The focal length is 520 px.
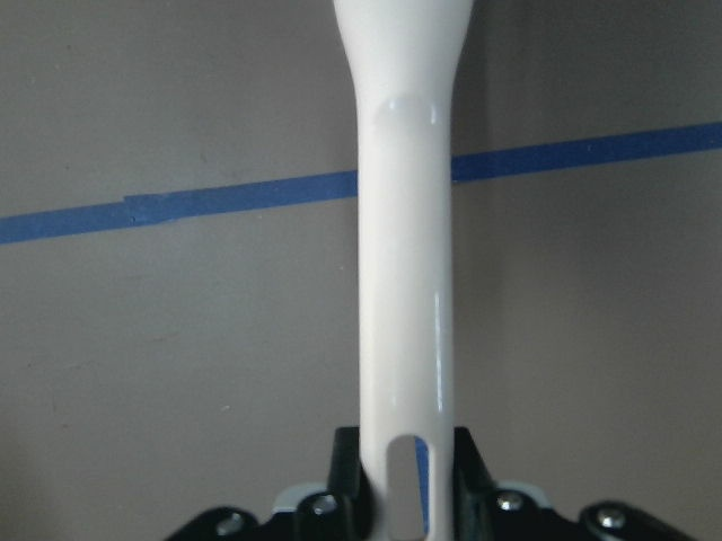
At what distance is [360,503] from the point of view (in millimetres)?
125

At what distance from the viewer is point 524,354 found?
0.221m

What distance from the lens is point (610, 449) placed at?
0.240 meters

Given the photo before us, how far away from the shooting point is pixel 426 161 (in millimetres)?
132

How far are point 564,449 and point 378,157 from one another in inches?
6.95

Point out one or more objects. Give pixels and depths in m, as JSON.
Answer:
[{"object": "handle", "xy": [406, 247], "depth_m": 0.131}]

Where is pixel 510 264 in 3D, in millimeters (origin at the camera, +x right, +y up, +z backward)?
(57, 1, -208)

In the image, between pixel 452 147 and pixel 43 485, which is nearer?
pixel 452 147

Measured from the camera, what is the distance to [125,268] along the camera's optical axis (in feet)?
0.659

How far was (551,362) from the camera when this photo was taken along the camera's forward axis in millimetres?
223

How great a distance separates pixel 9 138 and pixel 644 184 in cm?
23.4

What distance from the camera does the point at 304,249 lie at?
0.202 meters

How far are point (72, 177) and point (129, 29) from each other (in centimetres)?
5.6

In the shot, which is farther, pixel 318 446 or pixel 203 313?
pixel 318 446

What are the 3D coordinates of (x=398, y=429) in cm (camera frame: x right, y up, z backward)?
(0.8, -4.1, -13.0)

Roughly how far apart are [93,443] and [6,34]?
6.42 inches

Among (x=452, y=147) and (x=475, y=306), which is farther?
(x=475, y=306)

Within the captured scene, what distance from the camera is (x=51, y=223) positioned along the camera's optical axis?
0.636ft
